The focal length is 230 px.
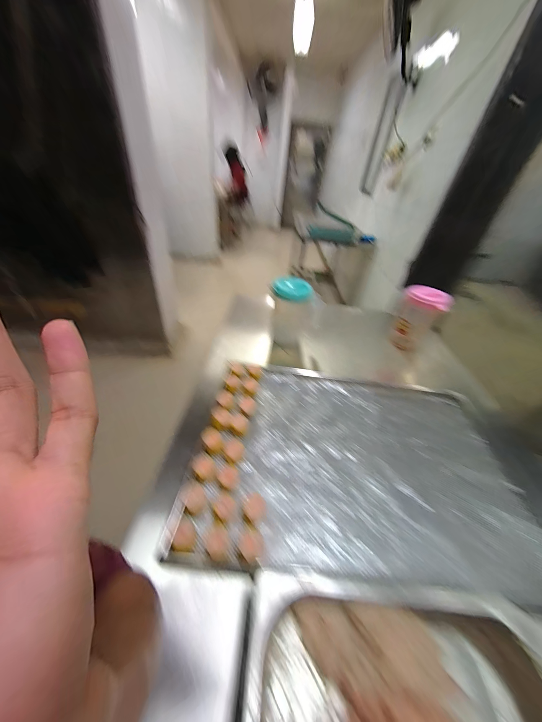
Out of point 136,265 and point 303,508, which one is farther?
point 136,265

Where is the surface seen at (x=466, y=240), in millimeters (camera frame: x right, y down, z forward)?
(1545, -954, 1859)

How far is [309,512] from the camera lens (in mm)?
391

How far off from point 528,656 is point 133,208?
7.536 feet

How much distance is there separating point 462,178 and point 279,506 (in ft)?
8.189

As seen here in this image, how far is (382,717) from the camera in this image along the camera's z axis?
0.753 feet

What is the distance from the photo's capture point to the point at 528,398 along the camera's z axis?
5.652 ft

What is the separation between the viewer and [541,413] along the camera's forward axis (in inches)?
65.92

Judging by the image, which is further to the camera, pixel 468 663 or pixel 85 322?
pixel 85 322

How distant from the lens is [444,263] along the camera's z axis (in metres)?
2.020

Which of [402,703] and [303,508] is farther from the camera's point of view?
[303,508]

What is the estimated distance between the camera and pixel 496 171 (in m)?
1.591

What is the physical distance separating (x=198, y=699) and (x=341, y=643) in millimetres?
177

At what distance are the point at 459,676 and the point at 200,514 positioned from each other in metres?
0.365

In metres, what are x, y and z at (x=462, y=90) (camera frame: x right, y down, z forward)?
(1.078, -1.524, 1.323)

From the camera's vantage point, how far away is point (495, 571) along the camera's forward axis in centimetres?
34.8

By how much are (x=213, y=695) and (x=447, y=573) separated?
332 mm

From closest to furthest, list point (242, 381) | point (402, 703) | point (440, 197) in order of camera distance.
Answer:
point (402, 703) < point (242, 381) < point (440, 197)

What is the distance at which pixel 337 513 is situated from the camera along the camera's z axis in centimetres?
39.4

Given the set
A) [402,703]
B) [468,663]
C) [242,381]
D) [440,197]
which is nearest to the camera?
[402,703]

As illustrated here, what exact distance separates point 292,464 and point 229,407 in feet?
0.573

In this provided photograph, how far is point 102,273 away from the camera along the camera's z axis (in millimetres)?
1914

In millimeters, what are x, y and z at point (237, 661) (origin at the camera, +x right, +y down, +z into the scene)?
(-39, 352, 275)
